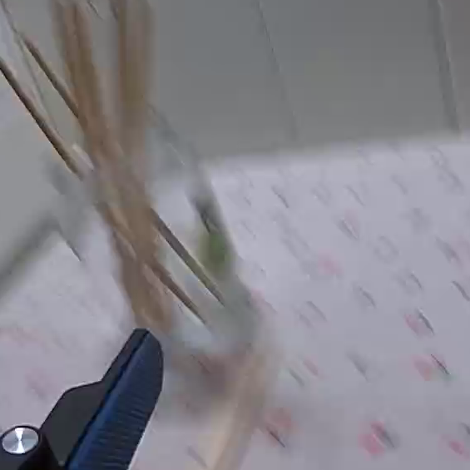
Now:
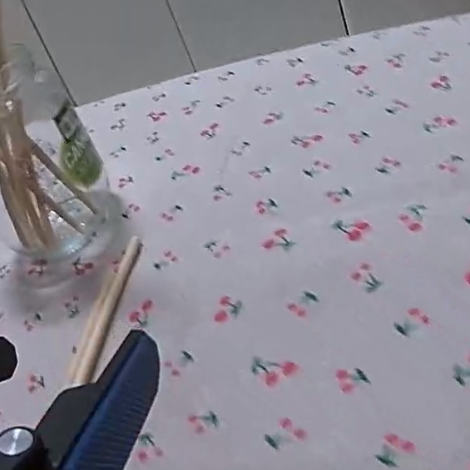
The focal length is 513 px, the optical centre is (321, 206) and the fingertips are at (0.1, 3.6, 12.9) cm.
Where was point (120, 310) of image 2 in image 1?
[255, 424]
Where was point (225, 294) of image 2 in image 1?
[376, 421]
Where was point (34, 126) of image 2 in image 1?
[165, 204]
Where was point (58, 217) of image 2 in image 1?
[180, 302]
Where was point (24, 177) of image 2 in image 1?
[145, 253]
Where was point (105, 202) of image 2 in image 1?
[237, 297]
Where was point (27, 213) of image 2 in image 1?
[144, 291]
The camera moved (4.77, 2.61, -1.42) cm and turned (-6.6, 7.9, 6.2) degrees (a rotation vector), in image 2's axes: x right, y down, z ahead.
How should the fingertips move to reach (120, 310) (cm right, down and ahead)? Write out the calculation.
Same point in image 1: (255, 424)
Lens distortion: too large to triangulate
Depth by eye ≈ 24.2 cm
Right of the camera ≈ -10.2 cm
Down from the camera ≈ 5.3 cm
From the fingertips = (right, down, depth) − fingertips = (-10.2, 5.3, 24.2) − (0.1, 3.6, 12.9) = (-10.3, 1.7, 11.3) cm
Between the fingers? no
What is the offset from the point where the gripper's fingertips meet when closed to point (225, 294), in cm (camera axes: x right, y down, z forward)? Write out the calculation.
Same point in image 1: (376, 421)
Lens distortion: too large to triangulate
Depth by eye ≈ 23.4 cm
Right of the camera = (x − centre x) × depth / focal length = (225 − 321) × 23.4 / 513 = -4.4 cm
Down from the camera = (y − centre y) × depth / focal length = (294 − 206) × 23.4 / 513 = 4.0 cm
From the fingertips = (right, down, depth) − fingertips = (-4.4, 4.0, 23.4) − (0.1, 3.6, 12.9) = (-4.5, 0.4, 10.5) cm
Between the fingers? no
